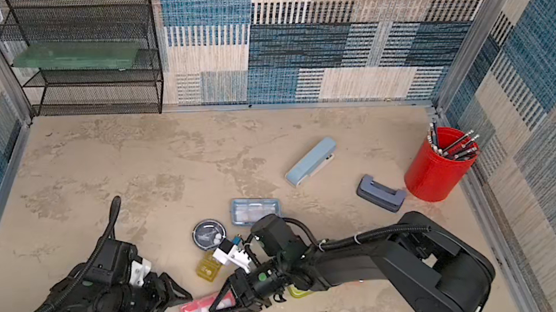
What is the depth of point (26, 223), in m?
1.020
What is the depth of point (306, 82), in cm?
122.4
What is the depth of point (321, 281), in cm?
70.4
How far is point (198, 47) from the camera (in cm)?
112.0
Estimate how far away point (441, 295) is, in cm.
49.9
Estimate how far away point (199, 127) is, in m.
1.199
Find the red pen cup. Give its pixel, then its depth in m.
(445, 159), 0.917 m
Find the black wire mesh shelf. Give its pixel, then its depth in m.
(74, 46), 1.087 m
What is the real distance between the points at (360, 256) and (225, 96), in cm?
74.6
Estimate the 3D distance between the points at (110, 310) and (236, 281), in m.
0.235
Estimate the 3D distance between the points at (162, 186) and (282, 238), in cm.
39.3
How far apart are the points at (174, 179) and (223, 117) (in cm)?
24.4
